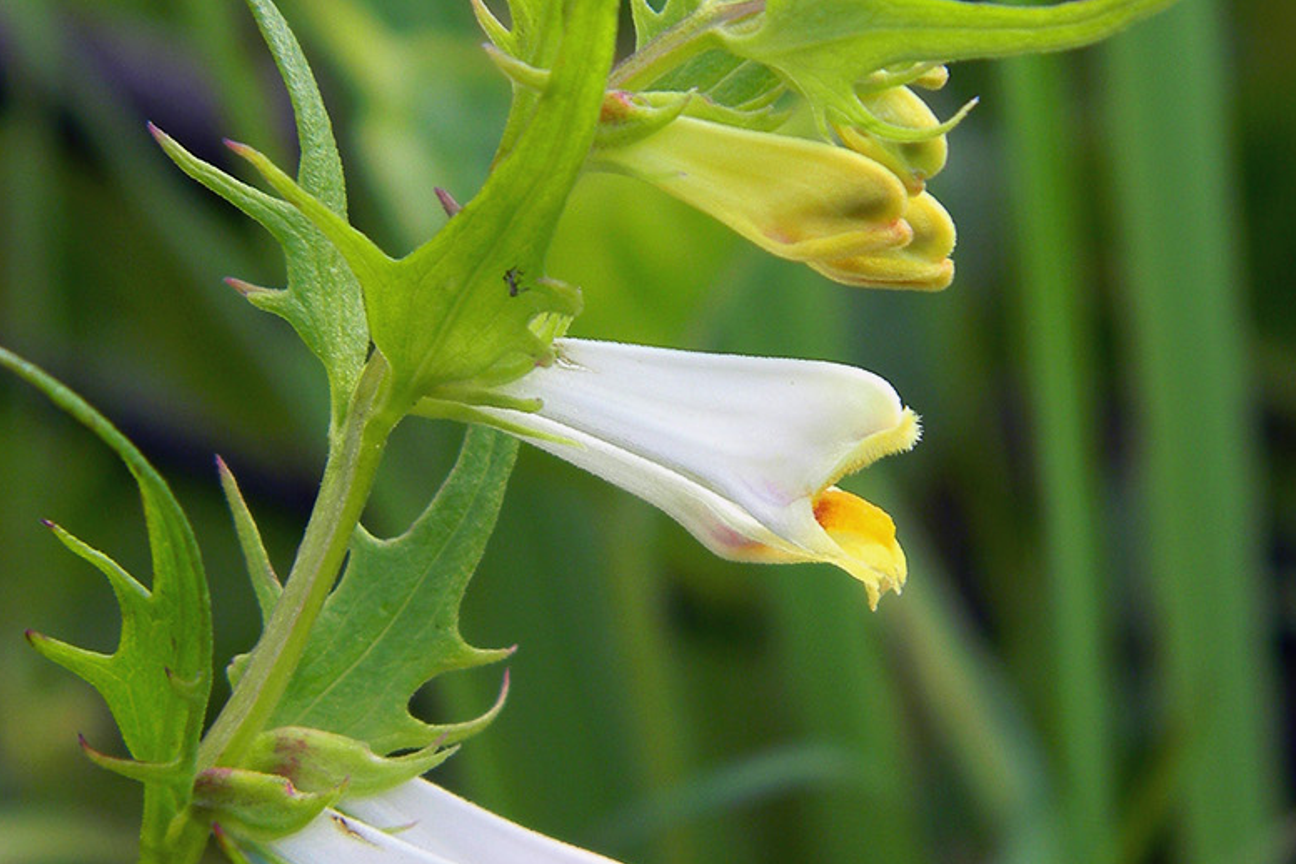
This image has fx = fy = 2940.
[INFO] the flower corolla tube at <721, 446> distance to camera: 9.4 centimetres.
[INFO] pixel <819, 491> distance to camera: 9.4 centimetres.
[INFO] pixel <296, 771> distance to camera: 9.1 centimetres.
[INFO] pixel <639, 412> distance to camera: 9.3 centimetres.
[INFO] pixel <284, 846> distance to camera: 9.0 centimetres.
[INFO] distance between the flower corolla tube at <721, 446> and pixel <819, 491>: 0.3 centimetres.
